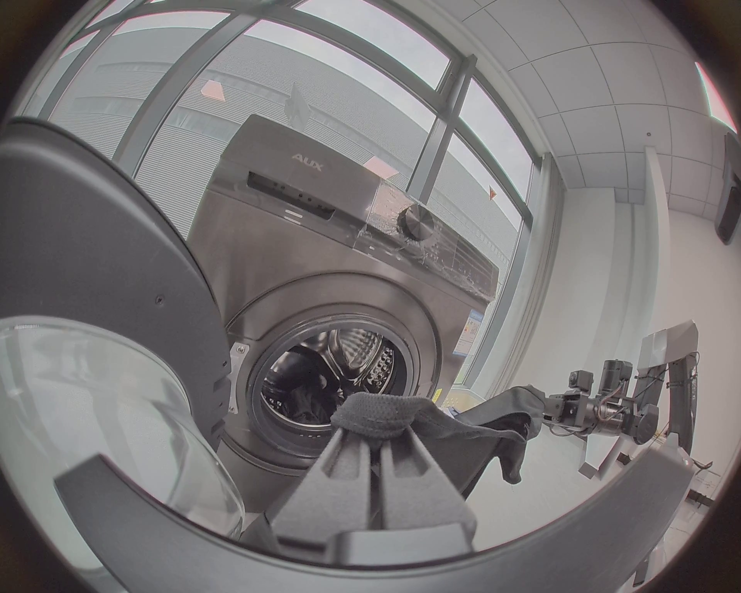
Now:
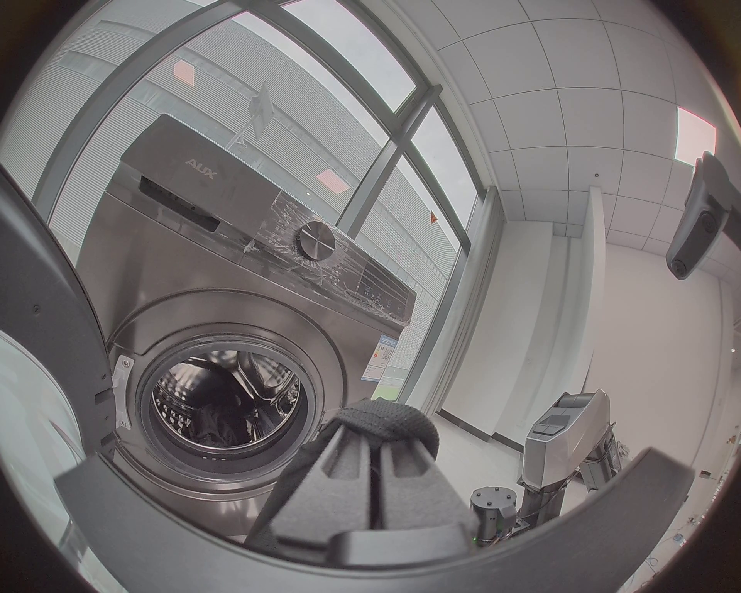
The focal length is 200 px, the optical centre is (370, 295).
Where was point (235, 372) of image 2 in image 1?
[323, 355]
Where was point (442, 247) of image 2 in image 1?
[501, 225]
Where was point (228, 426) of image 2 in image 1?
[319, 405]
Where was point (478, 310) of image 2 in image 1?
[545, 288]
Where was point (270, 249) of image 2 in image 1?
[380, 232]
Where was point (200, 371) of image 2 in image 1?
[290, 356]
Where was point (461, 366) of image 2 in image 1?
[528, 347]
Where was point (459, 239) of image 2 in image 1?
[520, 212]
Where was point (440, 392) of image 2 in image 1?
[509, 371]
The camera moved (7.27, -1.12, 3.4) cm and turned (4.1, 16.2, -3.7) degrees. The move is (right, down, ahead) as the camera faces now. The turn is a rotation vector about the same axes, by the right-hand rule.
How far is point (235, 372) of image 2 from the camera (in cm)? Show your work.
In image 1: (323, 355)
Lens distortion: too large to triangulate
Depth ≈ 49.9 cm
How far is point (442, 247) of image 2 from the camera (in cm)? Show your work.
In image 1: (501, 225)
Lens distortion: too large to triangulate
Depth ≈ 195.5 cm
